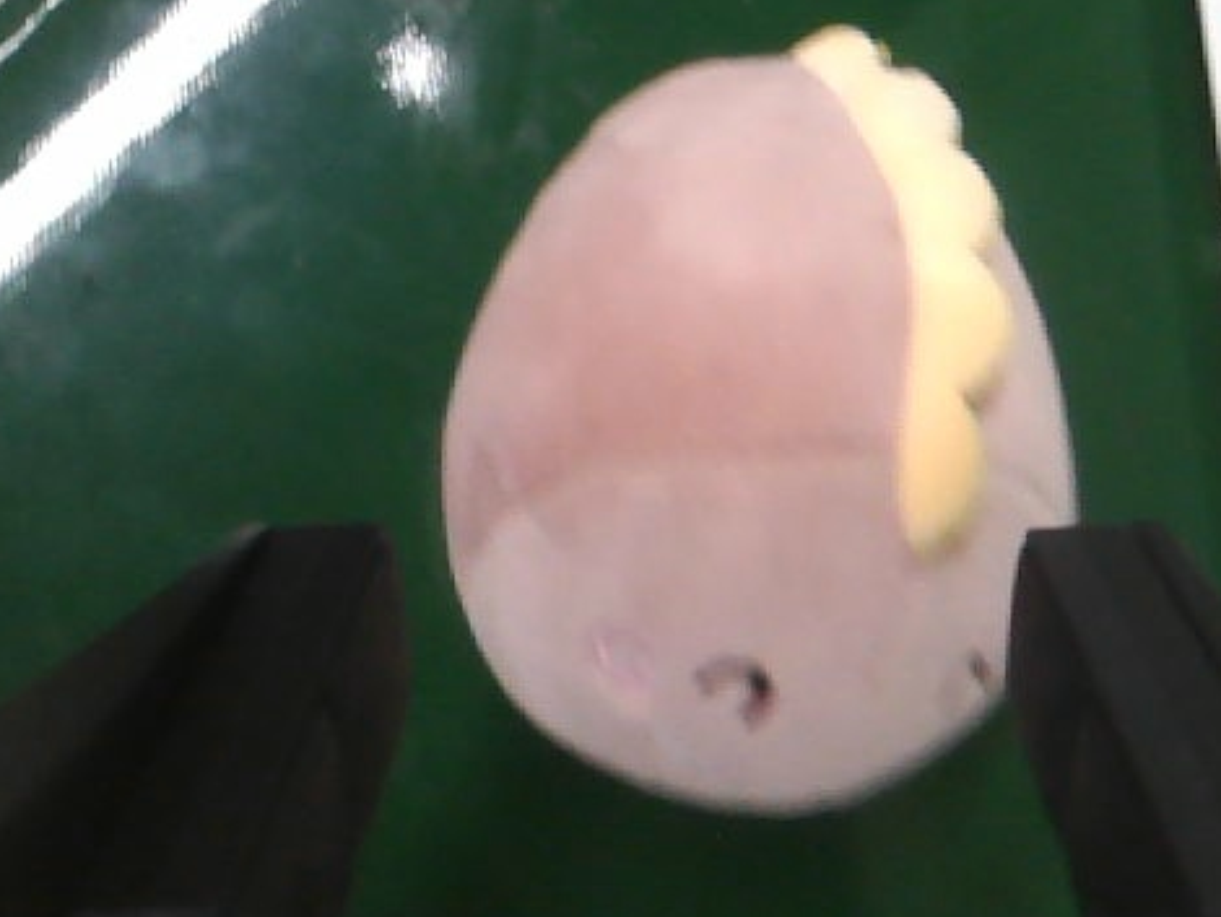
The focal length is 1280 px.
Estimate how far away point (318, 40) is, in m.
0.225
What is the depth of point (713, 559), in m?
0.141
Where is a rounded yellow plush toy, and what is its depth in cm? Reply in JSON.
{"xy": [757, 455], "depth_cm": 14.2}
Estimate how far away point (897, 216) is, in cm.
15.9
